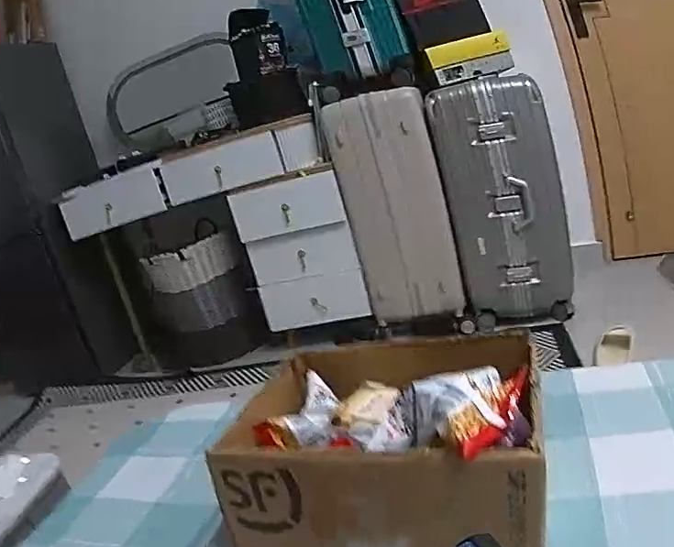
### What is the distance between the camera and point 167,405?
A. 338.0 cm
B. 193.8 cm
B

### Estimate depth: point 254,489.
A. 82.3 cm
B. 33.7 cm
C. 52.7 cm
B

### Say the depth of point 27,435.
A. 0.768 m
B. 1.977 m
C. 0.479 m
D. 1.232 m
B

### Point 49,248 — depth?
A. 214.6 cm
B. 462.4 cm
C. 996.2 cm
A

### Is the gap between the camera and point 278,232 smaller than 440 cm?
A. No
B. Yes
B

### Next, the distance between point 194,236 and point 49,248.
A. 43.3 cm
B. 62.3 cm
B

